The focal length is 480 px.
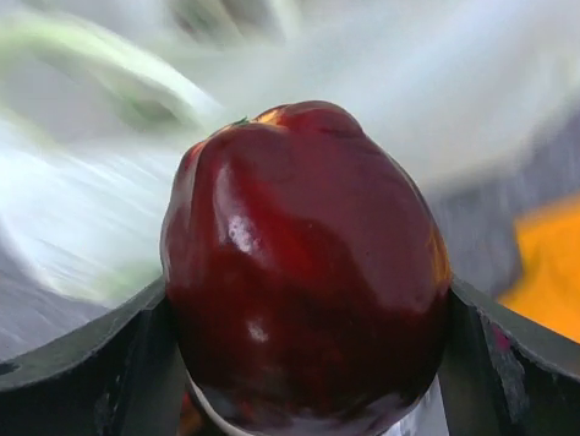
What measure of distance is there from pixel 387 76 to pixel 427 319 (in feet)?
0.95

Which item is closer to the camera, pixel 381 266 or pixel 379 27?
pixel 381 266

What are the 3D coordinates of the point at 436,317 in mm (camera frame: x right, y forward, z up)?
(35, 112, -24)

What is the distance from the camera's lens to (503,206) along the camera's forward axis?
14.76 inches

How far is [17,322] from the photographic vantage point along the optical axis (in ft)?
1.25

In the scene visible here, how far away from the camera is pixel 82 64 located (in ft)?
1.18

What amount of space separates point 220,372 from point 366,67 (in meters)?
0.30

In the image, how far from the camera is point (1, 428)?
0.06 meters

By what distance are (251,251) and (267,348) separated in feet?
0.07

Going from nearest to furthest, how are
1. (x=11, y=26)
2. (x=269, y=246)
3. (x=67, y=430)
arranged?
(x=67, y=430)
(x=269, y=246)
(x=11, y=26)

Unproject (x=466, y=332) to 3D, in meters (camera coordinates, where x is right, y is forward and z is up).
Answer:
(0.040, 0.106, -0.026)

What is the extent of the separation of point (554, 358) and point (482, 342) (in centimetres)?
2.2

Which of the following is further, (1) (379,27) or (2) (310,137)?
(1) (379,27)

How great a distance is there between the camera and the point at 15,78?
1.183 ft

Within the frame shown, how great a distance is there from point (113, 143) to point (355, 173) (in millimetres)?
300

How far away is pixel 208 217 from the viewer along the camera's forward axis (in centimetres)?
10.4

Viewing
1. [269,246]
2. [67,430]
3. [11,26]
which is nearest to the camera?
[67,430]

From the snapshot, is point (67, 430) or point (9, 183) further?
point (9, 183)

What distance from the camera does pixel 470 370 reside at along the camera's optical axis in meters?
0.10

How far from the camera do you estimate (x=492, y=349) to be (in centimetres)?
9.0

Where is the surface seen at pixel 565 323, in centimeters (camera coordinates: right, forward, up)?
(21.8, 36.3, -8.4)

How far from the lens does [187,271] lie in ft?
0.36

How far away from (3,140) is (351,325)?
35.8cm
